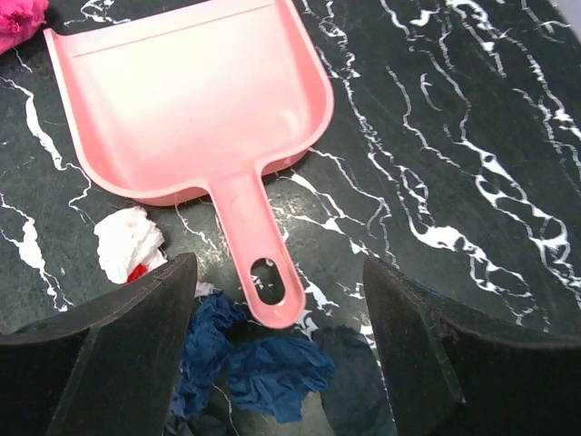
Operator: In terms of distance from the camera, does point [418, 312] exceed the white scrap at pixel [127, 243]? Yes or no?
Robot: No
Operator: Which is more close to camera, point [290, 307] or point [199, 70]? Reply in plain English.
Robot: Measured from the camera, the closer of point [290, 307] and point [199, 70] is point [290, 307].
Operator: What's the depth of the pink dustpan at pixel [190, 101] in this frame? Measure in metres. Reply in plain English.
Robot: The pink dustpan at pixel [190, 101] has a depth from the camera of 0.215 m.
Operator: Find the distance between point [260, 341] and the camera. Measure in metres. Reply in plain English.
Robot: The distance from the camera to point [260, 341] is 0.189 m.
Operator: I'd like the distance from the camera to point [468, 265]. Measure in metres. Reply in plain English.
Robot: The distance from the camera to point [468, 265] is 0.221 m.
